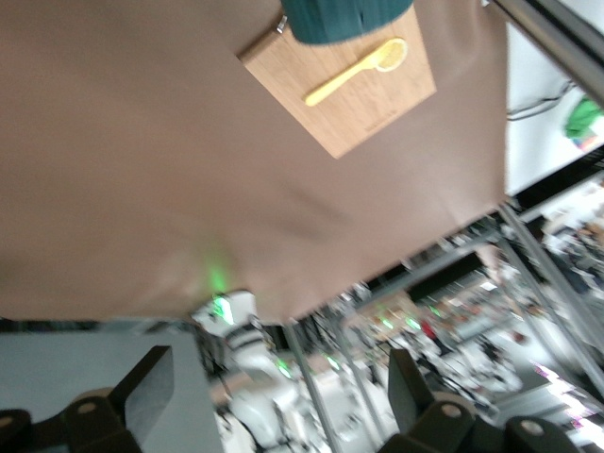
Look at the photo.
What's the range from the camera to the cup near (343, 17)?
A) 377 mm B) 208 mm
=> B) 208 mm
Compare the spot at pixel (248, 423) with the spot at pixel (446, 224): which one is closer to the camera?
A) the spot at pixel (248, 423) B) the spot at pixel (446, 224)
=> A) the spot at pixel (248, 423)
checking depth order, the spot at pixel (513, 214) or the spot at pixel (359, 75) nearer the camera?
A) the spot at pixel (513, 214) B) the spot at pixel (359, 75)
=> B) the spot at pixel (359, 75)
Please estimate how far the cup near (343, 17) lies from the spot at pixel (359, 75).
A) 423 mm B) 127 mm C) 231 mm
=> A) 423 mm
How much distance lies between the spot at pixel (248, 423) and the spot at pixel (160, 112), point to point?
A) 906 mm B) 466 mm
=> A) 906 mm
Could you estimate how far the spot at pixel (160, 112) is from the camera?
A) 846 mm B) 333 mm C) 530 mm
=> C) 530 mm
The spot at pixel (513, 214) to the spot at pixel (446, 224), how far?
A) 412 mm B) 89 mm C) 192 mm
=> A) 412 mm
